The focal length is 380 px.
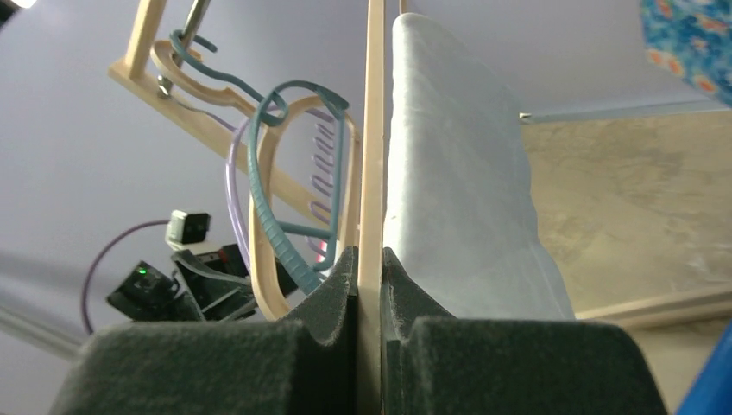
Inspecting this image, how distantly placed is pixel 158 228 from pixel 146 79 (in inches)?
19.94

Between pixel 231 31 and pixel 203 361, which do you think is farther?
pixel 231 31

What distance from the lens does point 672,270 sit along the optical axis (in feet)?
1.470

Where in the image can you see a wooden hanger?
(373, 129)

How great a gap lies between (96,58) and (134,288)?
0.492 meters

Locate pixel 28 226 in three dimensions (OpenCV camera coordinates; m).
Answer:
(-0.663, 0.024, 0.713)

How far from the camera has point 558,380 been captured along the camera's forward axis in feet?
0.101

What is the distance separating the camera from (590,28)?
2.001ft

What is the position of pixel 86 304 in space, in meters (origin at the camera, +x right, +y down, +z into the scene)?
(-0.594, 0.189, 0.768)

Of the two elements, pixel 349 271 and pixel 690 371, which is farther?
pixel 690 371

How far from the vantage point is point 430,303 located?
88 mm

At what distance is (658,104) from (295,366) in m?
0.797

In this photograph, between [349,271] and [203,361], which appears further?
[349,271]

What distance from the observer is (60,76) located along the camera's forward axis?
67.8 centimetres

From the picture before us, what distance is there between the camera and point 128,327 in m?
0.034

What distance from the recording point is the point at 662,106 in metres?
0.617

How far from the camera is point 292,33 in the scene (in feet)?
2.611

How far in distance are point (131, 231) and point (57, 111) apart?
0.830ft
